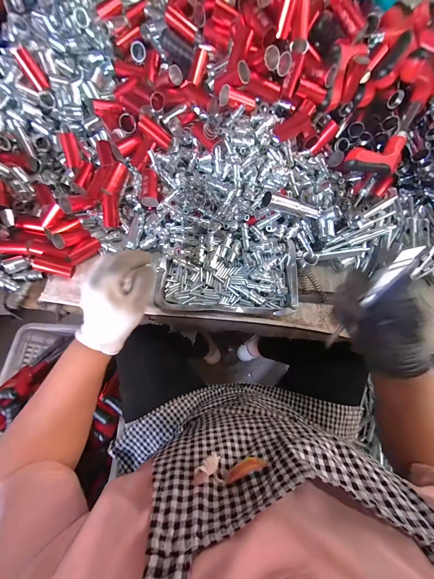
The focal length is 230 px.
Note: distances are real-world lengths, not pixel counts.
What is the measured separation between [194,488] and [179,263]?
32.8 cm

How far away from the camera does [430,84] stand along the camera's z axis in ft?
1.514

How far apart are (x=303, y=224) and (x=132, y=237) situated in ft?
1.153

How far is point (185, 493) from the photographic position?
20.0 centimetres

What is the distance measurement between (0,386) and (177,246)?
691mm

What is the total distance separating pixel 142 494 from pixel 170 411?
0.293m

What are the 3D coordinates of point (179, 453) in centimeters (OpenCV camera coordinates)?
(-4.0, 17.8, 24.9)

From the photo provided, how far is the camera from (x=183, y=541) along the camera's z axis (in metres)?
0.160

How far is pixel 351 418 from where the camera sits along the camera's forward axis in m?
0.499

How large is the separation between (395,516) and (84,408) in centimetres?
34.1

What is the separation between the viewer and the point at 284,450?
22.6cm

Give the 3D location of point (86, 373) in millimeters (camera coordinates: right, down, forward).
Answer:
(-173, 111, 304)

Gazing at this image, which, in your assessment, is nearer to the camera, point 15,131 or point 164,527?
point 164,527

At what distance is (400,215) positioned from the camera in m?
0.477

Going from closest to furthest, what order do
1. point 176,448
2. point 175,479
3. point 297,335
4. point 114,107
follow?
point 175,479, point 176,448, point 297,335, point 114,107

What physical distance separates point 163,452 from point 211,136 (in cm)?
47.3

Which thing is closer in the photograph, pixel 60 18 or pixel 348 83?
pixel 348 83

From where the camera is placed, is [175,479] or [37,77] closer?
[175,479]

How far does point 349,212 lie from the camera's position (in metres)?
0.458

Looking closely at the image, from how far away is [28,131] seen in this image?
0.500 metres

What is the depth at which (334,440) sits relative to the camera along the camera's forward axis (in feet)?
0.840

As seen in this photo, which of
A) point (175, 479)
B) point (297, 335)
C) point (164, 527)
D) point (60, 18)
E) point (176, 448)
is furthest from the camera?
point (60, 18)

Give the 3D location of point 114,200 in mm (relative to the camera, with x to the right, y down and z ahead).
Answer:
(-202, -176, 452)
